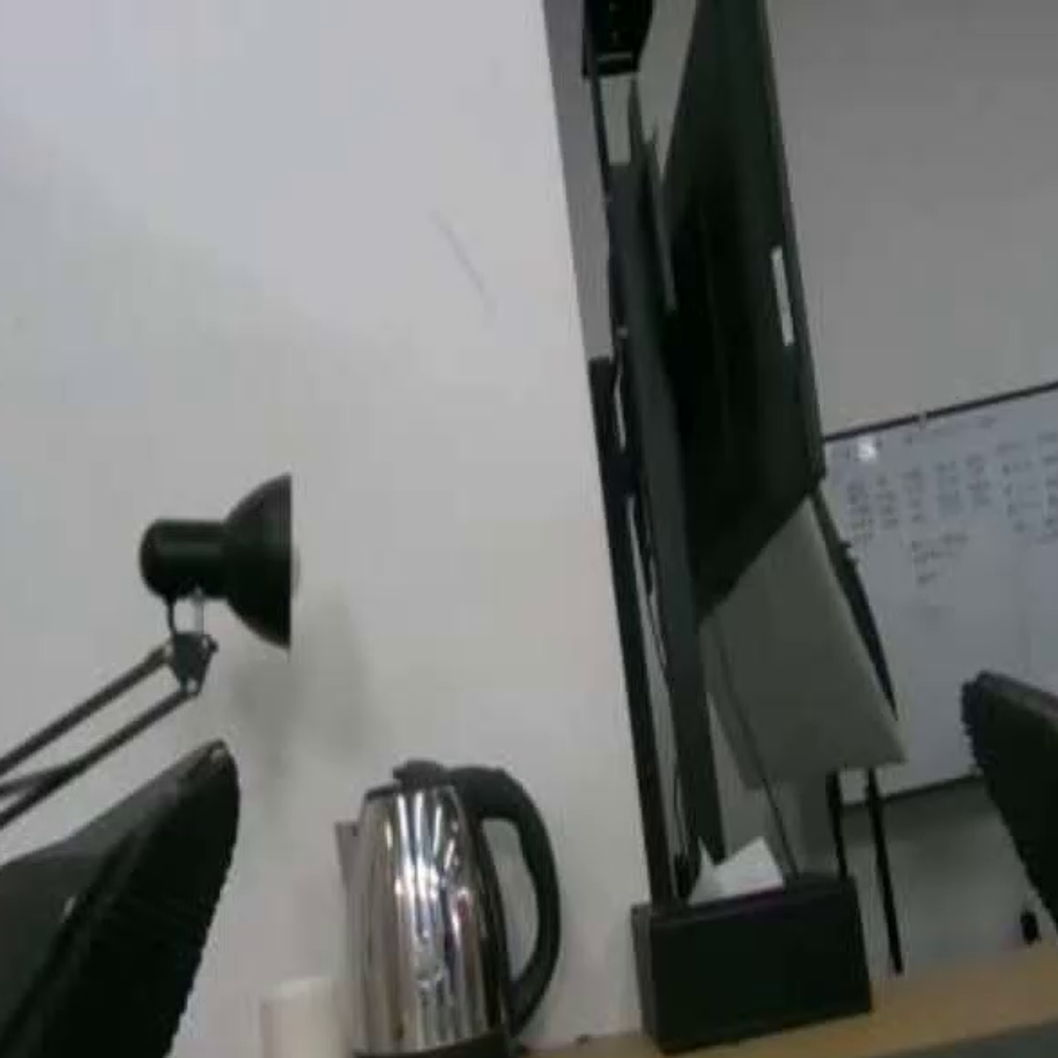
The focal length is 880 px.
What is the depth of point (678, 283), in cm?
119.3
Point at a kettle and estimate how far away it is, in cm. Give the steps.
Location: (442, 1006)
Edge pixels: (351, 943), (559, 927)
Apparent span = √((559 − 351)² + (943 − 927)²) = 209 px
True span ≈ 19.8 cm
Depth = focal length × true span / apparent span = 880 × 19.8 / 209 = 83.4 cm
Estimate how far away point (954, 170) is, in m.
3.015
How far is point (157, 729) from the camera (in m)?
0.925
